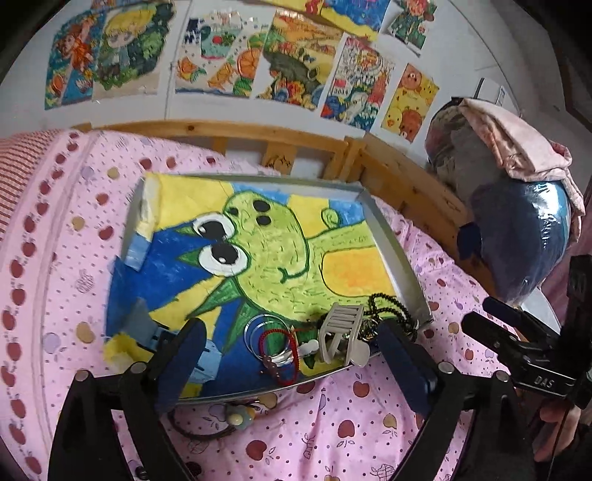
[request] Need depth of point [328, 336] from the camera. Tell me briefly.
[reply] Looking through the camera, point [328, 336] is about 19.4 cm away.
[request] Depth-wise, how much farther is point [307, 175] than point [273, 131]? Tell me briefly.
[reply] The difference in camera distance, point [307, 175] minus point [273, 131], is 22.4 cm.
[request] Estimate the depth separation of point [319, 196] relative to point [96, 281]. Tell me briefly.
[reply] The range offset of point [319, 196] beyond point [96, 281] is 18.7 cm.
[request] Quick one: point [253, 435] or point [402, 346], which is farther out from the camera? Tell me briefly.
[reply] Ranking point [402, 346] and point [253, 435] by depth, the farther comes out as point [253, 435].
[request] How far from point [319, 196] is point [307, 175]? Tell me briefly.
[reply] Measured in 3D, the distance from point [307, 175] to point [319, 196] is 62.3 cm.
[request] Say how far point [253, 435] is from point [328, 336]. Tell me briefly.
[reply] In the real scene, point [253, 435] and point [328, 336] are separated by 11.3 cm, point to point.
